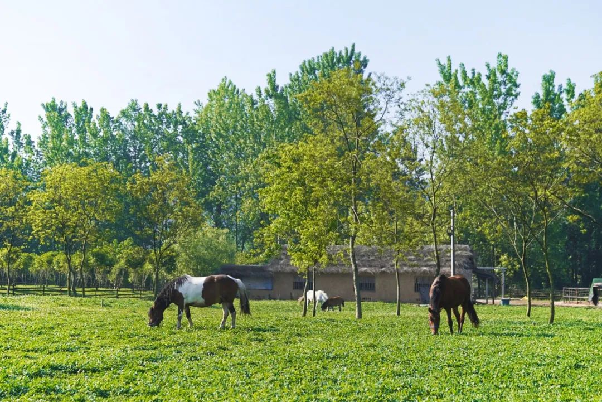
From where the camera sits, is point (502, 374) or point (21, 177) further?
point (21, 177)

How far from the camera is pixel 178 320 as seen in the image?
77.9 ft

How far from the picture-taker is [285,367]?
49.4 feet

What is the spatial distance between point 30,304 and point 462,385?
30362 mm

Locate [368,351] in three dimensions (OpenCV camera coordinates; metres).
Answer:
(1.81, 4.05, 17.77)

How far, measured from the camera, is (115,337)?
66.4ft

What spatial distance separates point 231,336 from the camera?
2106 cm

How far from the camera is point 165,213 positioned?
53281 mm

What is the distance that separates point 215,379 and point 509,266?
203 feet

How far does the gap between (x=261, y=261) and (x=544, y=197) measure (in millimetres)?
53783

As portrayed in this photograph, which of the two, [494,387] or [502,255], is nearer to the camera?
[494,387]

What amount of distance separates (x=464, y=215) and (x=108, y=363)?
3484cm

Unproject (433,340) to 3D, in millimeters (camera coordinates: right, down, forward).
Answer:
(4148, 4348, 20594)

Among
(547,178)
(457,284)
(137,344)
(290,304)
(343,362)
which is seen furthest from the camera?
(290,304)

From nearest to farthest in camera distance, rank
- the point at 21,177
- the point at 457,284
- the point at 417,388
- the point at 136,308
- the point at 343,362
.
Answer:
1. the point at 417,388
2. the point at 343,362
3. the point at 457,284
4. the point at 136,308
5. the point at 21,177

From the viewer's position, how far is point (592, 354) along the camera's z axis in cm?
1723

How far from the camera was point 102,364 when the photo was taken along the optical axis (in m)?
15.0

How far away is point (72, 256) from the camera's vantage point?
7594cm

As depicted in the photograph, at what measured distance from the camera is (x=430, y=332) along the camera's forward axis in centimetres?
2409

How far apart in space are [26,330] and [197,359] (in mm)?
7712

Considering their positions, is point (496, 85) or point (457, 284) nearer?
point (457, 284)

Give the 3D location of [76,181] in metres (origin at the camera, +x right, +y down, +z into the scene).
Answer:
(-19.28, -1.67, 56.59)

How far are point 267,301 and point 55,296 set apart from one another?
1718 cm
